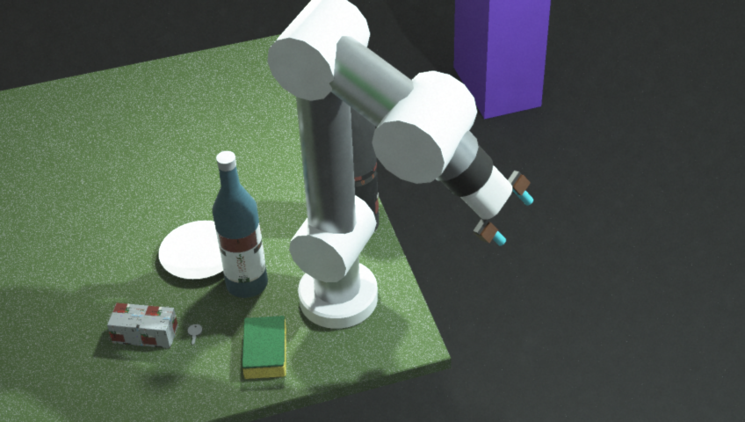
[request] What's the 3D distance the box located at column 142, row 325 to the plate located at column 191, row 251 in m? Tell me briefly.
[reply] Best guess: 0.23 metres.
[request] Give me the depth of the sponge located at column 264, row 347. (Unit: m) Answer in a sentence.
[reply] The sponge located at column 264, row 347 sits about 1.86 metres away.
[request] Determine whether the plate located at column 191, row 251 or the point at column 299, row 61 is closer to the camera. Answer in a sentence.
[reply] I'd say the point at column 299, row 61.
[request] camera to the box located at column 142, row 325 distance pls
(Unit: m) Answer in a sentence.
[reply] I'd estimate 1.89 metres.
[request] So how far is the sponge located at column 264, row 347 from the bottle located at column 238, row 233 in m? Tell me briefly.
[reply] Best guess: 0.20 metres.
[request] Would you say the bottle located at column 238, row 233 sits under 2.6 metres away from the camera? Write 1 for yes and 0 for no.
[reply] 1
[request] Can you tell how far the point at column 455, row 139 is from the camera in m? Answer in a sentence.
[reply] Its depth is about 1.49 metres.
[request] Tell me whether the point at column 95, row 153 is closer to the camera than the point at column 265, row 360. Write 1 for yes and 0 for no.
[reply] 0
